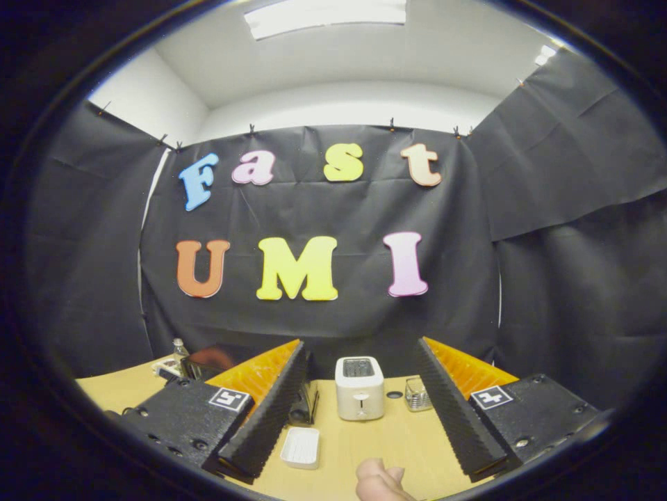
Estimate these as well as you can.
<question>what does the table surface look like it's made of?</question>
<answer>light wood or wood laminate</answer>
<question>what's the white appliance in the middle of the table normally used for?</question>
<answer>It's used for browning slices of bread.</answer>
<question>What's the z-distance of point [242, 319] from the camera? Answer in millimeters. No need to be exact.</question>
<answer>902</answer>
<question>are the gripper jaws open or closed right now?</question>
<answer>The gripper jaws are open.</answer>
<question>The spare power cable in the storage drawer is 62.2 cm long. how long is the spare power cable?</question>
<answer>62.2 cm</answer>
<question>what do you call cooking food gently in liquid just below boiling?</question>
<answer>simmering</answer>
